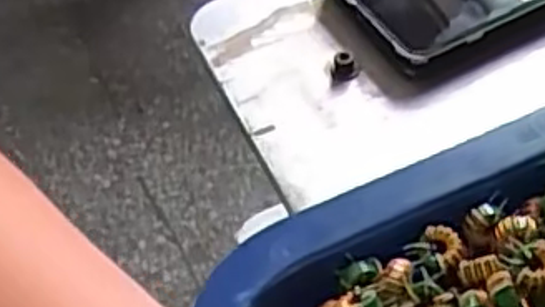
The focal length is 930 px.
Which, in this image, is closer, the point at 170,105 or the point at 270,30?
the point at 270,30

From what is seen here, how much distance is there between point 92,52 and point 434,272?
1.548 m

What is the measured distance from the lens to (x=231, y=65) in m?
0.395

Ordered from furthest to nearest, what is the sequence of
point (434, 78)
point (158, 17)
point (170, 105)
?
point (158, 17) → point (170, 105) → point (434, 78)

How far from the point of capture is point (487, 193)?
0.294 metres

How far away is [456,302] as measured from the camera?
271mm

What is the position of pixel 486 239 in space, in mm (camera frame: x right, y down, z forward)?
(67, 27, 289)

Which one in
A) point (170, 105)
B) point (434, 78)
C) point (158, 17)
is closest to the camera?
point (434, 78)

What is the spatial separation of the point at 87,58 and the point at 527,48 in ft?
4.700

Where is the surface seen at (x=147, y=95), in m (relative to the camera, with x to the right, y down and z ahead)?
(-0.211, -0.099, 1.597)

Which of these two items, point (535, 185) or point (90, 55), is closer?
point (535, 185)

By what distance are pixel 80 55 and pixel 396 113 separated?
144.2 centimetres

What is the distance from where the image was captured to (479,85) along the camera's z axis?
38.2 cm

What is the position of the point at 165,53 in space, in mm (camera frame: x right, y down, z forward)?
(-195, -183, 1726)

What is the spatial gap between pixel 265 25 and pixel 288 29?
0.034 ft

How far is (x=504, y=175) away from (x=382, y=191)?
0.130 ft

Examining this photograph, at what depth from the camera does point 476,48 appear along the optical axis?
0.379m

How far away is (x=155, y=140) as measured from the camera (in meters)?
1.565

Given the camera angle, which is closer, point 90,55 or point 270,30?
point 270,30

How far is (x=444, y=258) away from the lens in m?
0.282

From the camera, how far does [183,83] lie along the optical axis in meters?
1.592

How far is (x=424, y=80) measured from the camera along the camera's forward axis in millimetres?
378
